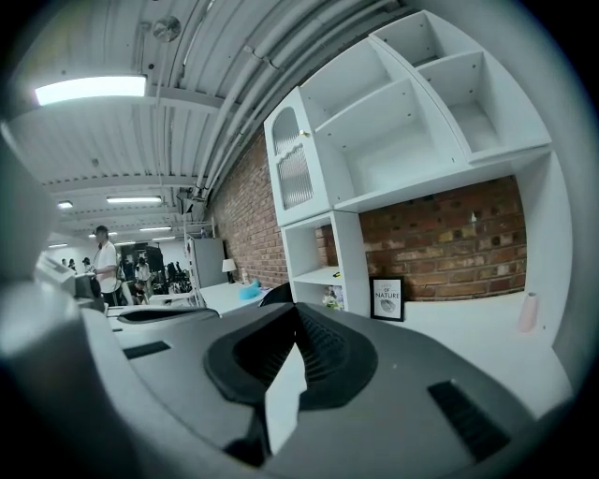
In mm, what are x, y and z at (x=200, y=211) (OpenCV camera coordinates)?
(-2766, -662, 3583)

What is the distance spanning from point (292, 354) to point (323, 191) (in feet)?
2.012

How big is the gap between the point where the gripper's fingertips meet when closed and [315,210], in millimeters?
424

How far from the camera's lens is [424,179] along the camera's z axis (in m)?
0.263

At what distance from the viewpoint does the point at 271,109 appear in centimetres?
117.6

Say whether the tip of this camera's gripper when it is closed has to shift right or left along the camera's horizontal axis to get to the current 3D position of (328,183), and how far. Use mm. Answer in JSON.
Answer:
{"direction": "right", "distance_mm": 116}

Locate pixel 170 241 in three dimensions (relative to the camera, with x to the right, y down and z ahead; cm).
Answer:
(-455.4, 25.0, 410.3)

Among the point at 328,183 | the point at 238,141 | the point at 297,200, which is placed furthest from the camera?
the point at 238,141

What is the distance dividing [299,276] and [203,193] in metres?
2.910

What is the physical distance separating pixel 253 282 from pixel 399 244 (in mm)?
1618

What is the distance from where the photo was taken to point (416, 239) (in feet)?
1.673

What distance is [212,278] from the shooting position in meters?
2.101

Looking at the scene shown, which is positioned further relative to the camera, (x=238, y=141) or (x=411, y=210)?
(x=238, y=141)

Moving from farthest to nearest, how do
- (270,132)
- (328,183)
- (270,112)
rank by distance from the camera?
(270,112)
(270,132)
(328,183)

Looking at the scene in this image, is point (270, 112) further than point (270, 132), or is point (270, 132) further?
point (270, 112)

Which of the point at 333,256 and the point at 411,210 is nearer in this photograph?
the point at 411,210

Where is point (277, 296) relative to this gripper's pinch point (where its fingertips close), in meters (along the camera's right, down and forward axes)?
(-0.086, 0.235, 0.525)

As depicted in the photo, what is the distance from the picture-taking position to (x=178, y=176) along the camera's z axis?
227.3 centimetres

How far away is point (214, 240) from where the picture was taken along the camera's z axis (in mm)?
2243

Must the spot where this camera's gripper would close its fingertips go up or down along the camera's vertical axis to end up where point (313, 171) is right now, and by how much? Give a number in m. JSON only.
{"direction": "up", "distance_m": 0.285}

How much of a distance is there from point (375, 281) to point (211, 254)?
2399mm

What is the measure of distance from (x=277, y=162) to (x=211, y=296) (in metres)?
1.541

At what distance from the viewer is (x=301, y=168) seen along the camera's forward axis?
0.540 meters

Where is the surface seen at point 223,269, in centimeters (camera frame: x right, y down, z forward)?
(-108.5, 51.4, 190.9)

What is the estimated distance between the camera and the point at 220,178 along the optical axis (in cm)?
238.2

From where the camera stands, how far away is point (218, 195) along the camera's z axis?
256.9 cm

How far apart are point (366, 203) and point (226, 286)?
6.479 ft
